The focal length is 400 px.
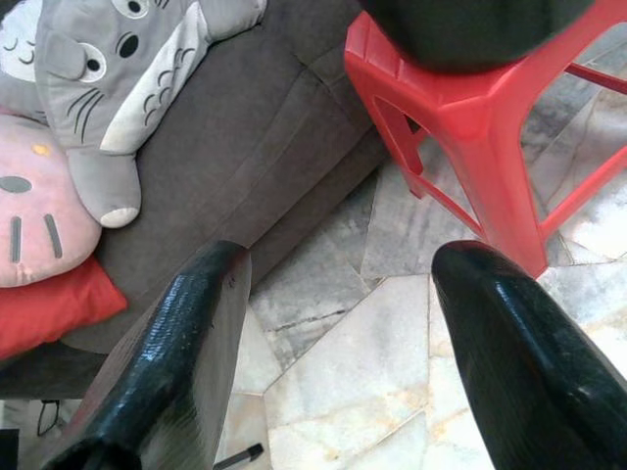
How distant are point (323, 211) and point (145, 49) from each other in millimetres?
438

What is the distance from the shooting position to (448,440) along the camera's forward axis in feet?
2.206

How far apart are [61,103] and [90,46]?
0.102 m

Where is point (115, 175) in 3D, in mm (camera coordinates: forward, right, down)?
(664, -339, -100)

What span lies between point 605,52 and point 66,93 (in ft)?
3.202

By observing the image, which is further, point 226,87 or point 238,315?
point 226,87

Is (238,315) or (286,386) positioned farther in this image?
(286,386)

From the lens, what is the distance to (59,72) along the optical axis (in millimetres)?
610

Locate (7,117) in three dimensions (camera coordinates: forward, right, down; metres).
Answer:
(0.711, -0.559, -0.213)

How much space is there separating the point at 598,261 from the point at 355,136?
1.491 feet

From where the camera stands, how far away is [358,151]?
754 millimetres

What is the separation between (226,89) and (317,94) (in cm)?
15.7

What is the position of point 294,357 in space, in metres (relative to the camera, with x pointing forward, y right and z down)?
(0.897, -0.049, 0.279)

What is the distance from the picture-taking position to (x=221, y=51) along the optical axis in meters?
0.703

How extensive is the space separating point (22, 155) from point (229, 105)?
13.75 inches

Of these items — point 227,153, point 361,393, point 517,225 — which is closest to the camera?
point 517,225

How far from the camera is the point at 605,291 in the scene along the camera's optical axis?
24.48 inches

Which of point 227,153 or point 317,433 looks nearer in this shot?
point 227,153

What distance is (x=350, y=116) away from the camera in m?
0.668

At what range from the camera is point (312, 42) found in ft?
2.020

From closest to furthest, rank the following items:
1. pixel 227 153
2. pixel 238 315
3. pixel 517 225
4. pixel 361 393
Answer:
pixel 238 315
pixel 517 225
pixel 227 153
pixel 361 393

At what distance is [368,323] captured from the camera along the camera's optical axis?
824mm

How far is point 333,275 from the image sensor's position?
909 millimetres
